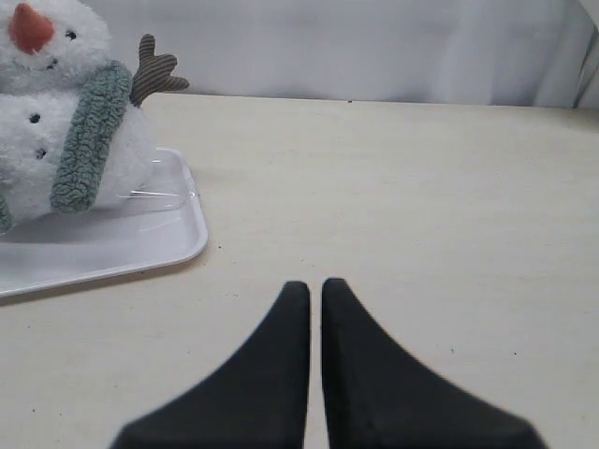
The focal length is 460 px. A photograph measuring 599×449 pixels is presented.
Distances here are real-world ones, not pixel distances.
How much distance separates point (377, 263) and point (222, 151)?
25.2 centimetres

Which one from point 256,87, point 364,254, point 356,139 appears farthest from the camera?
point 256,87

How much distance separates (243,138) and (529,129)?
1.387ft

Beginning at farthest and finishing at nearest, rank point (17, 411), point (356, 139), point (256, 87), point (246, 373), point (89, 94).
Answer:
point (256, 87) > point (356, 139) > point (89, 94) > point (17, 411) > point (246, 373)

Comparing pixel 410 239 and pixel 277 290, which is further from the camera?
pixel 410 239

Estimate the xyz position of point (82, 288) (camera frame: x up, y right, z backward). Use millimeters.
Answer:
(-65, -169, -365)

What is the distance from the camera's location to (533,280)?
413 millimetres

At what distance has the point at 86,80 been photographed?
390 millimetres

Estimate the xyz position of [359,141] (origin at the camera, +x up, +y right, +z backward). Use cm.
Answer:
(8.6, 8.2, -61.5)

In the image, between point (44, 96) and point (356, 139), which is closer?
point (44, 96)

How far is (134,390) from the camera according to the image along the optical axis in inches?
11.74

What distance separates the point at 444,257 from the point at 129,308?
27.6cm

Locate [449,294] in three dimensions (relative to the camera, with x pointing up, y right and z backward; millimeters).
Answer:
(-75, 128, -391)

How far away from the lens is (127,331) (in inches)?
13.19

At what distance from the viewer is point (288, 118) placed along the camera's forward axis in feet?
2.161

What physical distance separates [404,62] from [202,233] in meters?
0.444

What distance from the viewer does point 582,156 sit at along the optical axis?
0.627 meters

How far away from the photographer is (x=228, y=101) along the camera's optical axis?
2.272ft

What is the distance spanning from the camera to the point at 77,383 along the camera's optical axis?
29.9cm

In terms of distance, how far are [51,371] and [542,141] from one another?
25.50 inches

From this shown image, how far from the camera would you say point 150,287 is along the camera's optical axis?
14.62 inches

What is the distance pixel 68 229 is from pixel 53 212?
32mm

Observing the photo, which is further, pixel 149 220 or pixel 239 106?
pixel 239 106
